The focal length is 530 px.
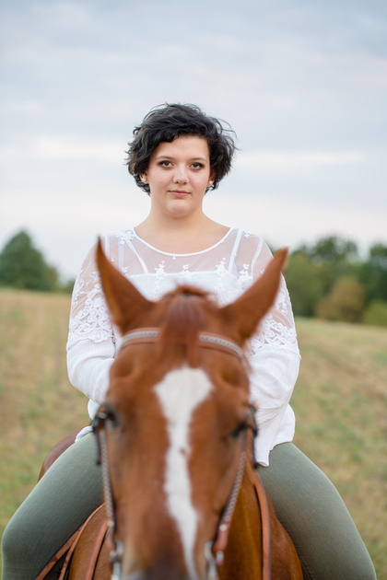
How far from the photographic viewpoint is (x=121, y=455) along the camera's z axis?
1.54 m

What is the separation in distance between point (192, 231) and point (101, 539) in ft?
5.49

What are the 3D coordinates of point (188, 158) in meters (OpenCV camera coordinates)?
(-0.03, -0.75, 3.03)

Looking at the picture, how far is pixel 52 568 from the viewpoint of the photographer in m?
2.74

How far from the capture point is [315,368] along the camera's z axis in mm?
17469

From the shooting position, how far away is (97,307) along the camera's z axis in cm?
270

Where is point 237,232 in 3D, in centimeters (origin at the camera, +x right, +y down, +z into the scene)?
(25, -33, 306)

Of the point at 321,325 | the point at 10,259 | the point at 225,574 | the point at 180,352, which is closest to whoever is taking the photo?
the point at 180,352

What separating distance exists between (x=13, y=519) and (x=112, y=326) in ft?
3.71

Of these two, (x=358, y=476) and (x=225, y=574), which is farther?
(x=358, y=476)

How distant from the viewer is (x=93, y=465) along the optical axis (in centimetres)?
277

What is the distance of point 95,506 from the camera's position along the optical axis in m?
2.77

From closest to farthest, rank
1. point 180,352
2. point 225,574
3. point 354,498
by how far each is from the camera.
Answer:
1. point 180,352
2. point 225,574
3. point 354,498

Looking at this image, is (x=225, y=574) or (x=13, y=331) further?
(x=13, y=331)

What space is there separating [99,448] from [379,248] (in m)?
69.6

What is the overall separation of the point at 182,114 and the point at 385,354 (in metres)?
18.1

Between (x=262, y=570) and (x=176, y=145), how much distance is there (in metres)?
2.20

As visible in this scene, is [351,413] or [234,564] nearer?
[234,564]

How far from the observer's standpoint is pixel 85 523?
8.78ft

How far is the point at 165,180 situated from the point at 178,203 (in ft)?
0.50

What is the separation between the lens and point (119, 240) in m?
3.04

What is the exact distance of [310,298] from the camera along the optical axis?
64.7m

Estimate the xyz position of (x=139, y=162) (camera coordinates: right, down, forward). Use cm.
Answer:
(-33, -77, 320)
